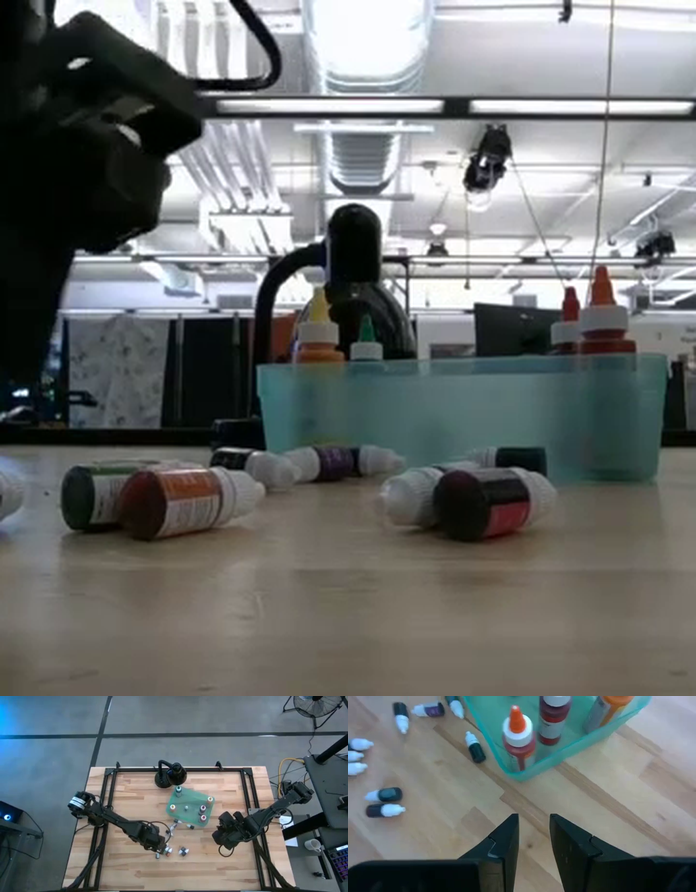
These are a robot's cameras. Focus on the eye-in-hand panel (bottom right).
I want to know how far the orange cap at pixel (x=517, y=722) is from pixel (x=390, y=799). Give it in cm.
21.1 centimetres
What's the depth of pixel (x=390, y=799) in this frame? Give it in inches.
9.5 inches
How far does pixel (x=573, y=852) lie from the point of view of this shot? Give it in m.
0.075 metres
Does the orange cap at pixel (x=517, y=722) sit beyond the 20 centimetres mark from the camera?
no
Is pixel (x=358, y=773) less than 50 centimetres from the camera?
yes
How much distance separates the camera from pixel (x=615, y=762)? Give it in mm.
247 millimetres
